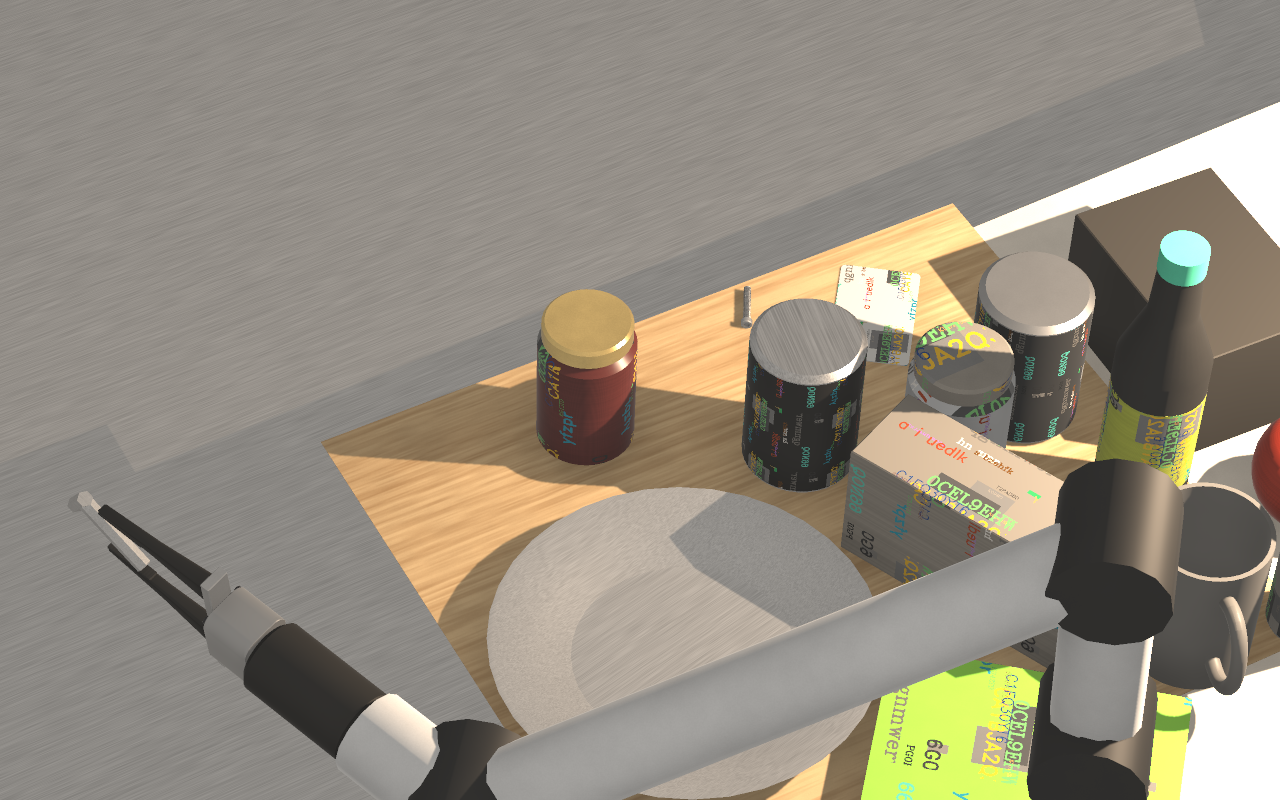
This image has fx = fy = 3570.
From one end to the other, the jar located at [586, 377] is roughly 0.12 m.
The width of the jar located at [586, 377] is 0.06 m.
